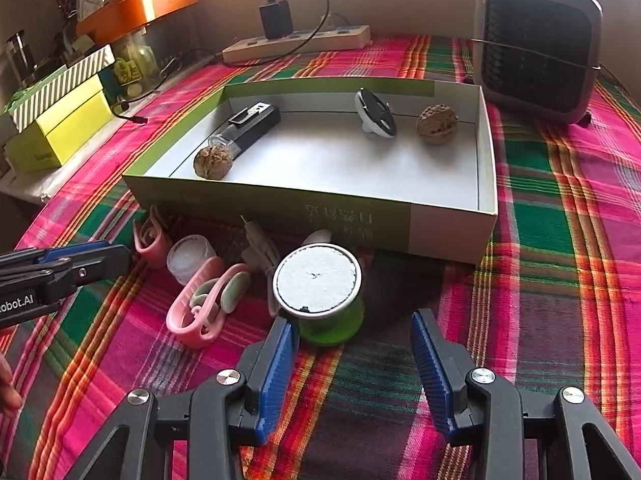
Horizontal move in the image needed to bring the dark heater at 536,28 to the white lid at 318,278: left.
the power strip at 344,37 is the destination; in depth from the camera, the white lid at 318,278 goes farther
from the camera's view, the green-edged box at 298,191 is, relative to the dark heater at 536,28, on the left.
